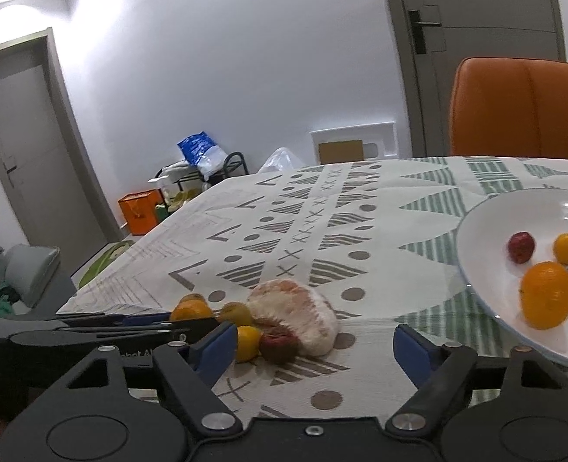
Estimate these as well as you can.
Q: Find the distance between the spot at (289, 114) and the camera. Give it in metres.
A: 1.73 meters
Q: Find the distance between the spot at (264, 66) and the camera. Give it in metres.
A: 1.64 meters
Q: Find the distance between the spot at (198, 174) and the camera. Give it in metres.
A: 1.99 meters
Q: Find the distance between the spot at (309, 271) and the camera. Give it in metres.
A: 0.28 meters
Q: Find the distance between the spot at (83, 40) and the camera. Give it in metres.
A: 1.93 meters
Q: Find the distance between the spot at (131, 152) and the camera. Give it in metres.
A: 2.31 meters
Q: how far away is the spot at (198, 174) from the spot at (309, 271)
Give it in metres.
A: 1.84 meters
